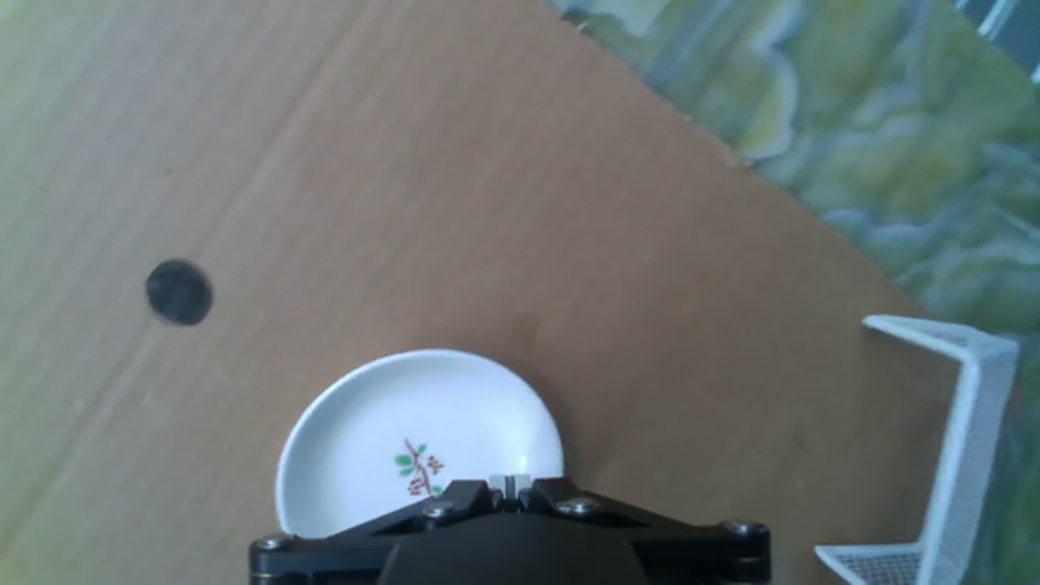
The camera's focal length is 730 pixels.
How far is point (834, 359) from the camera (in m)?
0.318
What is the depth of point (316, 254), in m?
0.255
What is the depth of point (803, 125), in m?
0.299
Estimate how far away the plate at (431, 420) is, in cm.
23.3
